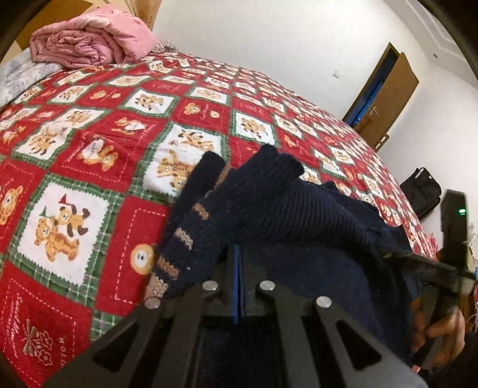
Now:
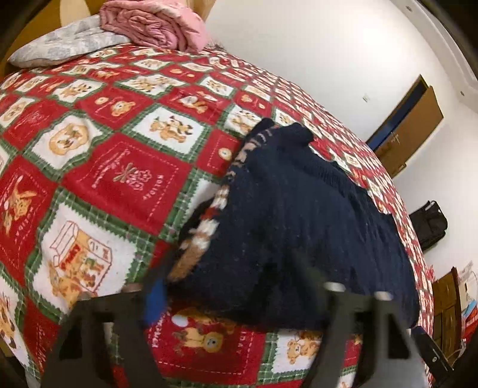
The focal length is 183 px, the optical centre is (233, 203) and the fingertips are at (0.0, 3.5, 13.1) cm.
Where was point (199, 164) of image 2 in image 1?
[101, 303]
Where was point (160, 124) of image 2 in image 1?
[47, 224]
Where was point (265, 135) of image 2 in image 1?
[205, 211]
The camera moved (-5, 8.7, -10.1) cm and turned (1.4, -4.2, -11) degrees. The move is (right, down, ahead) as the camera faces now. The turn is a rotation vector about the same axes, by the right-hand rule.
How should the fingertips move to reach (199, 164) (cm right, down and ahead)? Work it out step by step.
Same point in image 1: (101, 303)
Lens distortion: too large to triangulate
Estimated depth ≈ 18.3 cm
Right of the camera = (x - centre x) · depth / focal length = (199 - 233) · 18.3 / 183 = -3.4 cm
Down from the camera = (y - centre y) · depth / focal length = (164 - 203) · 18.3 / 183 = -3.9 cm
From the fingertips = (right, down, depth) - fingertips = (-3.4, -3.9, 18.3) - (0.0, 3.5, 13.1) = (-3.4, -7.4, 5.2) cm
Would the fingertips close on that exact spot? no
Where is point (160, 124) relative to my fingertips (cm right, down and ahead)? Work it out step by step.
Same point in image 1: (47, 224)
Lens distortion: too large to triangulate
Estimated depth ≈ 19.5 cm
Right of the camera ≈ -8.9 cm
Down from the camera ≈ -9.6 cm
From the fingertips = (right, down, depth) - fingertips = (-8.9, -9.6, 19.5) - (0.0, 3.5, 13.1) = (-8.9, -13.1, 6.4) cm
Would the fingertips close on that exact spot? no
